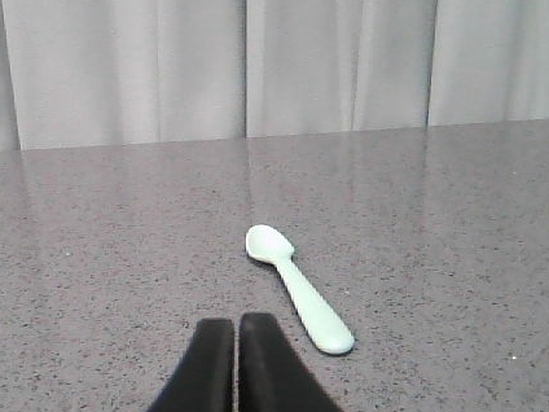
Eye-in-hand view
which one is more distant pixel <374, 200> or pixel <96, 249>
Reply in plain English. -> Pixel <374, 200> is the farther one.
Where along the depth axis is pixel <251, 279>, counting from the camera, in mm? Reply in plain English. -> Somewhere near 438 millimetres.
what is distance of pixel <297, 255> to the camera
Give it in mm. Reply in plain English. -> Estimated at 474 millimetres.
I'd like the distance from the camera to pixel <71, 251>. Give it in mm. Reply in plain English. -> That's 484 millimetres.
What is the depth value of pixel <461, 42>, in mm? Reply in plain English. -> Estimated at 795 millimetres.
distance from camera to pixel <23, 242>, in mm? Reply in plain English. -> Estimated at 501 millimetres.
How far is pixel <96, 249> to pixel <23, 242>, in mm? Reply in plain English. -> 63 millimetres or so.
